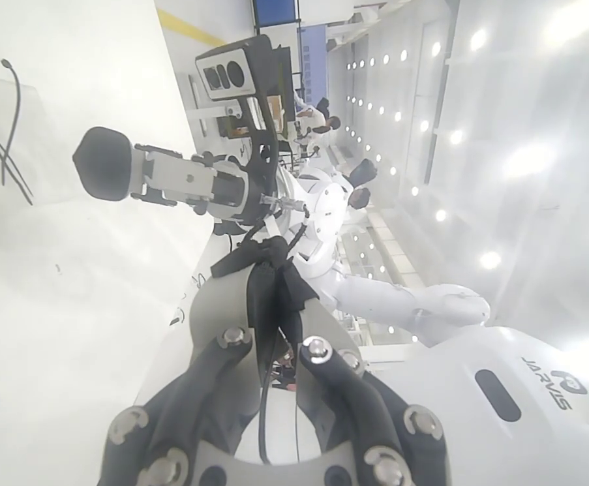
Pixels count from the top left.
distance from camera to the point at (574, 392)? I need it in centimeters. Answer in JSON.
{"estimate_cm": 32.9}
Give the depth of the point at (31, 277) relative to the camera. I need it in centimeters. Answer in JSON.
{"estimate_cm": 25.7}
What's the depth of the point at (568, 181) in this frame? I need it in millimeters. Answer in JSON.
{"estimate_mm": 3615}
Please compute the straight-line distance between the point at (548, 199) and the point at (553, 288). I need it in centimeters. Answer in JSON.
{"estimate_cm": 109.7}
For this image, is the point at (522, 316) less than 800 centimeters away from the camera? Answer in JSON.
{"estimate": true}
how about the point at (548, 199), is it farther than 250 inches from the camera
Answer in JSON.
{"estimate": false}
